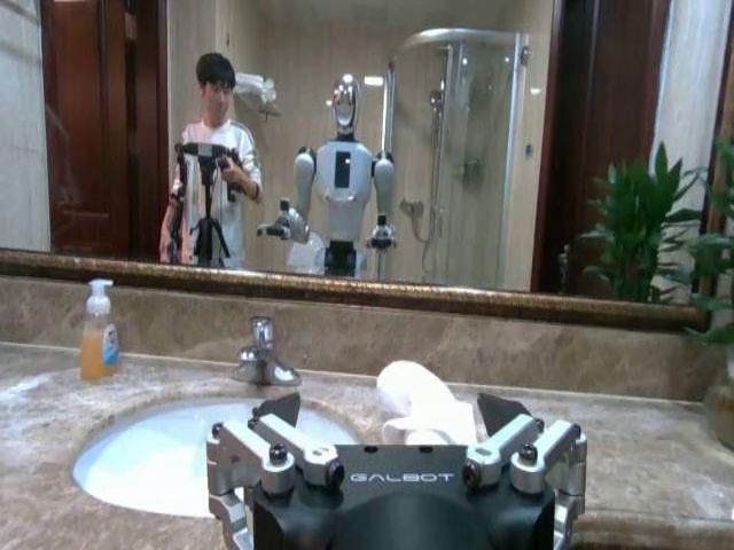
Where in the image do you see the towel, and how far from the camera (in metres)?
(420, 403), 0.594 metres

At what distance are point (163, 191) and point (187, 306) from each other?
1559mm

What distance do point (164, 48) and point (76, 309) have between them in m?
1.647

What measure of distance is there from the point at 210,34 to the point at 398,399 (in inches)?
86.85

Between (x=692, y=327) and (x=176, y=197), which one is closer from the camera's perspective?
(x=692, y=327)

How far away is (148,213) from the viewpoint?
84.22 inches

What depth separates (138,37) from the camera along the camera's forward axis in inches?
80.76

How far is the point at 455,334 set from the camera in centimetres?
86.5

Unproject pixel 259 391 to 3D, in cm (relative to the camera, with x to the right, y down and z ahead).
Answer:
(-24.7, 18.2, 77.6)

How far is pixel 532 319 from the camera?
0.862m

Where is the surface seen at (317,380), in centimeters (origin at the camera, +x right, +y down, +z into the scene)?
(-13.5, 17.8, 84.0)

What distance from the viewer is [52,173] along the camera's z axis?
55.61 inches

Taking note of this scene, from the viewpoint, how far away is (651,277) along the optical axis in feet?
2.942

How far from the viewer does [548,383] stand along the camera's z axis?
864 mm

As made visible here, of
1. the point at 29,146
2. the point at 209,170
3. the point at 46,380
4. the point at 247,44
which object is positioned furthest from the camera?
the point at 247,44

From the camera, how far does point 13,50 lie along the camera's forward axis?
1278 mm

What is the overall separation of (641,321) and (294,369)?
78.9 cm

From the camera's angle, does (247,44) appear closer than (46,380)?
No
